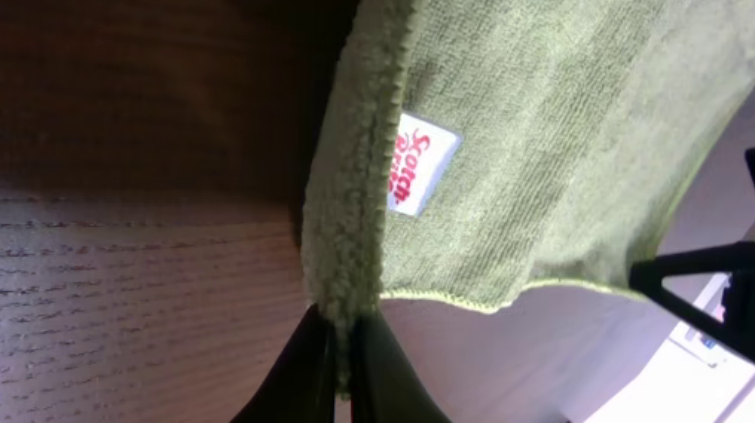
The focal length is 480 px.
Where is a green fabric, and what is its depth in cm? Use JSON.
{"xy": [581, 15], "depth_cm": 14.0}
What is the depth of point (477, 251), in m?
0.17
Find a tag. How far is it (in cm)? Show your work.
Position in the image: (427, 143)
Endpoints: (395, 211), (432, 125)
Apparent size = √((432 − 395)² + (211 − 125)²) = 94 px
Real size ≈ 2.5 cm
Depth = focal length × real size / apparent size = 480 × 2.5 / 94 = 12.8 cm
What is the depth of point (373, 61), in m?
0.08
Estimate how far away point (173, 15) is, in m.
0.07
